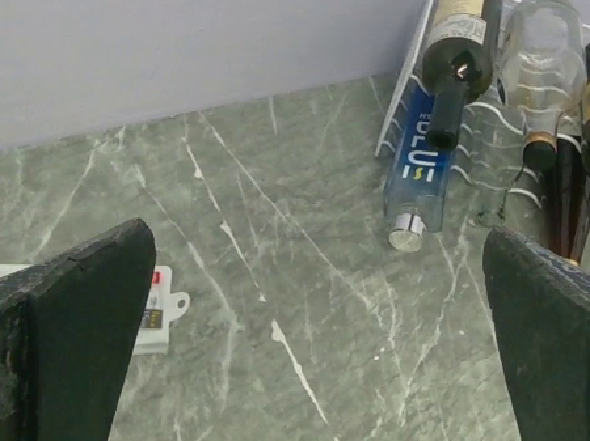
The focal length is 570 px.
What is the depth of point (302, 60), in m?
0.692
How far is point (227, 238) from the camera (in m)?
0.554
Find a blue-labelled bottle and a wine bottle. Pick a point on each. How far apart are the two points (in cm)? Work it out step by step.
Blue-labelled bottle: pixel (416, 183), depth ≈ 56.1 cm
Wine bottle: pixel (462, 38), depth ≈ 55.5 cm
Offset across the image ≈ 15.0 cm
Depth offset = 56.1 − 55.5 = 0.6 cm
Total distance = √(offset across the image² + depth offset²) = √(15.0² + 0.6²) = 15.0 cm
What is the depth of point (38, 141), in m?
0.576
